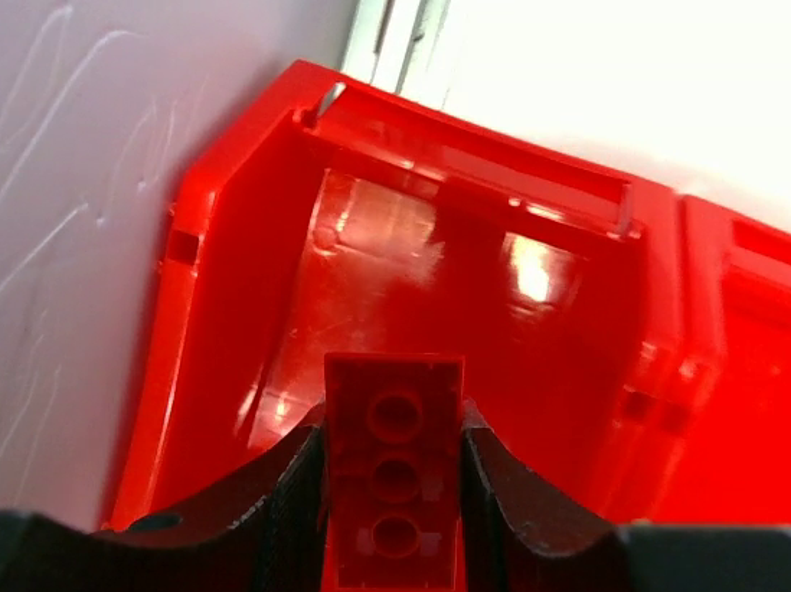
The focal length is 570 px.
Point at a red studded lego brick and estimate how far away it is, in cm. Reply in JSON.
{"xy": [391, 404], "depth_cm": 12.5}
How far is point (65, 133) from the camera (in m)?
0.095
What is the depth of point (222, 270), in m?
0.145
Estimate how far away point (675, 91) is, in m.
0.185
